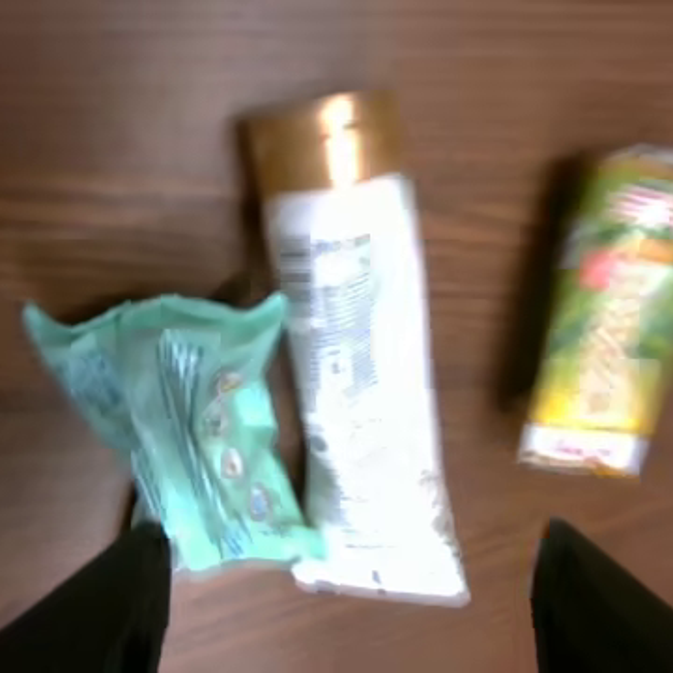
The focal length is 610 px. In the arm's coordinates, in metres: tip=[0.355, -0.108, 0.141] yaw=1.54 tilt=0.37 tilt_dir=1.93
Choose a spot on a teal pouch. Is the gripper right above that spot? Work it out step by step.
Teal pouch: at (187, 429)
Where the gripper would land: (209, 312)
Offset right in the picture ≈ -0.015 m
Offset up in the picture ≈ -0.019 m
Picture right, in the arm's axes = (cos(yaw), sin(yaw)) = (cos(1.54), sin(1.54)) = (0.031, 1.000)
Picture up, in the arm's axes = (-sin(yaw), cos(yaw)) = (-1.000, 0.031)
Move = offset right × picture right + offset up × picture up = -0.015 × (0.031, 1.000) + (-0.019) × (-1.000, 0.031) = (0.019, -0.016) m
New position = tip + move = (0.355, -0.108) + (0.019, -0.016) = (0.374, -0.124) m
Distance to move = √(0.019² + (-0.016)²) = 0.025 m
Lined up (within 0.02 m)? 0.025 ≥ 0.02, so no
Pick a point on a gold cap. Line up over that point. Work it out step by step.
Gold cap: at (329, 144)
Where the gripper would land: (209, 312)
Offset right in the picture ≈ 0.032 m
Offset up in the picture ≈ 0.060 m
Picture right, in the arm's axes = (cos(yaw), sin(yaw)) = (cos(1.54), sin(1.54)) = (0.031, 1.000)
Picture up, in the arm's axes = (-sin(yaw), cos(yaw)) = (-1.000, 0.031)
Move = offset right × picture right + offset up × picture up = 0.032 × (0.031, 1.000) + 0.060 × (-1.000, 0.031) = (-0.059, 0.034) m
New position = tip + move = (0.355, -0.108) + (-0.059, 0.034) = (0.296, -0.074) m
Distance to move = √((-0.059)² + 0.034²) = 0.068 m
Already lined up (within 0.02 m)? 0.068 ≥ 0.02, so no
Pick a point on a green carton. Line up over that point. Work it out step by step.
Green carton: at (623, 307)
Where the gripper would land: (209, 312)
Offset right in the picture ≈ 0.156 m
Offset up in the picture ≈ -0.001 m
Picture right, in the arm's axes = (cos(yaw), sin(yaw)) = (cos(1.54), sin(1.54)) = (0.031, 1.000)
Picture up, in the arm's axes = (-sin(yaw), cos(yaw)) = (-1.000, 0.031)
Move = offset right × picture right + offset up × picture up = 0.156 × (0.031, 1.000) + (-0.001) × (-1.000, 0.031) = (0.006, 0.156) m
New position = tip + move = (0.355, -0.108) + (0.006, 0.156) = (0.361, 0.048) m
Distance to move = √(0.006² + 0.156²) = 0.156 m
Already lined up (within 0.02 m)? 0.156 ≥ 0.02, so no
